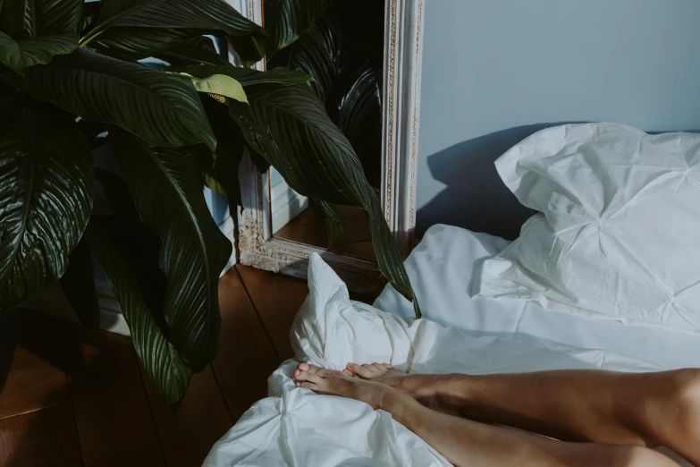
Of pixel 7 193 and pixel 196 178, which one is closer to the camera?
pixel 7 193

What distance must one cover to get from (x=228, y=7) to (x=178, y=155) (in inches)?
13.1

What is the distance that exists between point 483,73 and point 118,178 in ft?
2.92

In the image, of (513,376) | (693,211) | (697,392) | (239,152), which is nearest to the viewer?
(697,392)

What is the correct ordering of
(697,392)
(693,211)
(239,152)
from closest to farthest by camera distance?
(697,392), (693,211), (239,152)

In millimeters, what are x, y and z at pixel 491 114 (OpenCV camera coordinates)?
(353, -296, 1692)

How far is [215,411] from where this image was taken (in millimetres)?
1537

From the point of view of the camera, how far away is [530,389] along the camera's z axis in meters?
1.12

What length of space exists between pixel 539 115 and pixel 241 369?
3.15ft

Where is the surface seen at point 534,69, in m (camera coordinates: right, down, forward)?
(0.44, -0.39, 1.61)

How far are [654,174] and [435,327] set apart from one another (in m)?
0.56

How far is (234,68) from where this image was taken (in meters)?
1.26

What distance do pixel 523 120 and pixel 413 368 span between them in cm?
72

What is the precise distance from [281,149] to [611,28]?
0.84 meters

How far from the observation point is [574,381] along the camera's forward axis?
1.08m

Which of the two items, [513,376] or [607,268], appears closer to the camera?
[513,376]

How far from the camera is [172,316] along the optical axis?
1199mm

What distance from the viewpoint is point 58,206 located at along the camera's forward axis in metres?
1.04

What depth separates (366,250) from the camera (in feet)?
6.17

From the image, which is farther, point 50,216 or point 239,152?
point 239,152

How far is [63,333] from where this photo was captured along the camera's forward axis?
178 centimetres

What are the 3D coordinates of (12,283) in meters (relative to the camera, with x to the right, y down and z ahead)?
(-0.50, 0.07, 1.00)

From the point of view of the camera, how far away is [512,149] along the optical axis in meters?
1.58
